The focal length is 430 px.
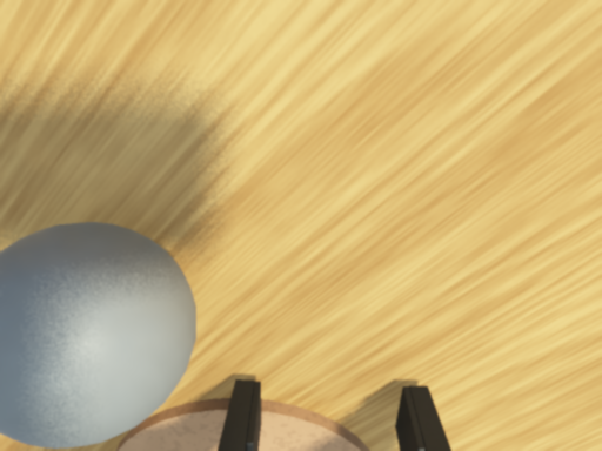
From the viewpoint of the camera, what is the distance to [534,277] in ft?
0.35

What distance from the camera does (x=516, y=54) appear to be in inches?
3.16

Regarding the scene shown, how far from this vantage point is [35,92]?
0.279 ft

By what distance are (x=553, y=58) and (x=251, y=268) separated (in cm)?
7.6

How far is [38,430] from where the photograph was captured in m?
0.07

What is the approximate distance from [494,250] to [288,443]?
85mm

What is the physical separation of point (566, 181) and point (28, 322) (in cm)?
10.5

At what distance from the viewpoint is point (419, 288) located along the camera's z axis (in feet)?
0.35

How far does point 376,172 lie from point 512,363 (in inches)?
2.81

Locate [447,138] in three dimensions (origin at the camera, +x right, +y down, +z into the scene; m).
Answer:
(0.030, -0.018, 0.089)

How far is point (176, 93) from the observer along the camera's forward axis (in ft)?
0.28

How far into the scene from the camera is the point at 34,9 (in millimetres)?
78

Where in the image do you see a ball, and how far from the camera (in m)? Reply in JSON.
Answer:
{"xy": [88, 334], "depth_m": 0.068}

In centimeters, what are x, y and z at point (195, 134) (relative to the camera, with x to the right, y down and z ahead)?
(-2.2, -1.9, 8.9)

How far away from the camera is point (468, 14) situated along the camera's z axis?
7.7cm
